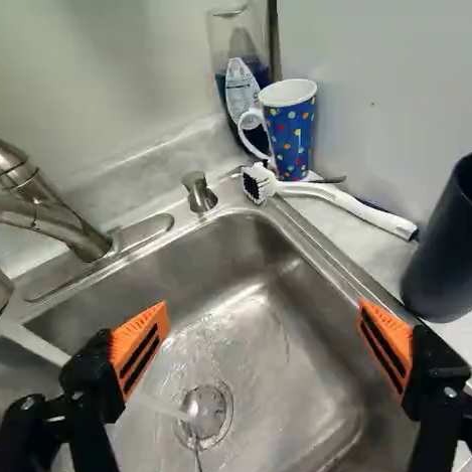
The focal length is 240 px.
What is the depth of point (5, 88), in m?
0.299
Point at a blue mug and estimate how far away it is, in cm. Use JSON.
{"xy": [288, 140], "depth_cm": 37.9}
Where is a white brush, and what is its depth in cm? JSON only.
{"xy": [262, 185], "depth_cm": 39.6}
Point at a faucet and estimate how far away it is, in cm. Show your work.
Pixel: (6, 163)
Edges: (3, 187), (28, 158)
Span in pixels = sqrt((28 - 3)^2 + (187 - 158)^2) = 38 px
True span ≈ 4.4 cm
Distance = focal length * true span / span in pixels = 240 * 4.4 / 38 = 27.8 cm
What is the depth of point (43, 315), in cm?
36.6
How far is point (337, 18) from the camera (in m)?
0.282
